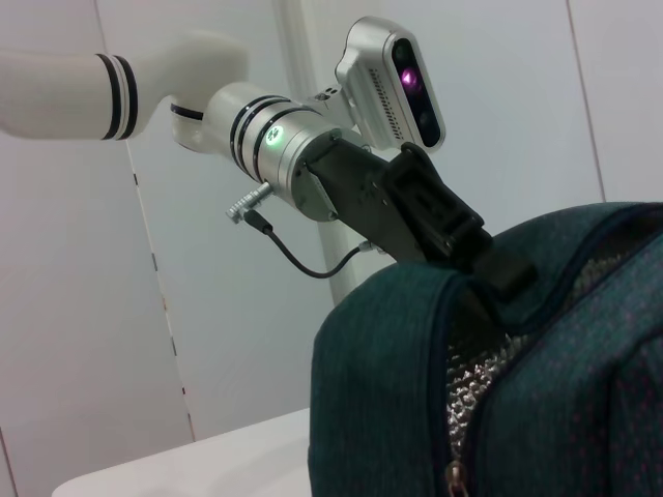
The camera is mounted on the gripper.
Between point x=83, y=69 and point x=265, y=325, the greater distance from the camera belongs to point x=265, y=325.
When point x=149, y=257 and point x=638, y=166 are compared by distance to the camera, the closer is point x=638, y=166.
The distance from the camera to point x=223, y=238 comes out to 1.26 m.
Along the camera's viewing axis, point x=203, y=206 is 1.25 m out.
The depth at point x=39, y=260 is 1.25 m.
